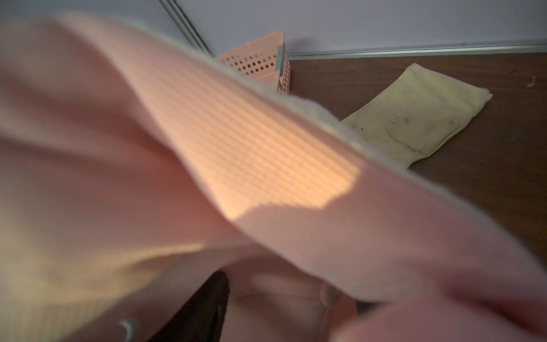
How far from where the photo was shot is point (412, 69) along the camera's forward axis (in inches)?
13.44

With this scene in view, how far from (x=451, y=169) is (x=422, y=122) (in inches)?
2.93

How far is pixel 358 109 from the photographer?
357 millimetres

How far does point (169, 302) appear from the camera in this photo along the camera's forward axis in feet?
0.300

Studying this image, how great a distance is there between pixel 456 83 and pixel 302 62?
1.067ft

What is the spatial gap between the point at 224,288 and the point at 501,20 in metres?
0.479

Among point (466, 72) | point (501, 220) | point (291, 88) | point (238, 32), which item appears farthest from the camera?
point (238, 32)

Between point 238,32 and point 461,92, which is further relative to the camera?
point 238,32

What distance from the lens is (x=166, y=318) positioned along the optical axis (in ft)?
0.232

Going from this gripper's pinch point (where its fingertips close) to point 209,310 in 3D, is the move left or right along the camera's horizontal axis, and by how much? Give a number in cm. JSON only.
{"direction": "left", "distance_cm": 3.2}

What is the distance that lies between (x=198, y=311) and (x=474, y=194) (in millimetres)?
308

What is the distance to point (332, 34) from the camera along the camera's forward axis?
1.412ft

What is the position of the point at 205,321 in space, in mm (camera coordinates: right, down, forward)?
(-32, 58, 79)

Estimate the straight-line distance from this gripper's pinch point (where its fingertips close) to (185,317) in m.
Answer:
0.044

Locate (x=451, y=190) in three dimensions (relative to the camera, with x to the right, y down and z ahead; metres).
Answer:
(0.213, 0.022, 0.241)

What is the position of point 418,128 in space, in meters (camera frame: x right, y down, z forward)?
(0.201, -0.060, 0.282)

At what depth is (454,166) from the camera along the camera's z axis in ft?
0.828

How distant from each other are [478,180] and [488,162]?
0.091 ft

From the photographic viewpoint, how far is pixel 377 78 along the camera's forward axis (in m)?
0.376

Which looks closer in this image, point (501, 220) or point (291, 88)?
point (501, 220)

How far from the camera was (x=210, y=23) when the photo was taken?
577 millimetres

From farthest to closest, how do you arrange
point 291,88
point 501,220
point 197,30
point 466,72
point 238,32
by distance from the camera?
1. point 197,30
2. point 238,32
3. point 291,88
4. point 466,72
5. point 501,220

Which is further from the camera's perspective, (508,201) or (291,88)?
(291,88)

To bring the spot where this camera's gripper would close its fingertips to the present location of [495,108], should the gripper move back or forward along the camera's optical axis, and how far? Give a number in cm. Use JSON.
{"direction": "forward", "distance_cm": 17.3}

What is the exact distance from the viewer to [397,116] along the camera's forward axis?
0.306 m

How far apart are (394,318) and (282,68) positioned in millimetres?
426

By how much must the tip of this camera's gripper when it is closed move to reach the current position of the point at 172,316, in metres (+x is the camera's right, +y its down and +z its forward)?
(-0.043, 0.001, -0.022)
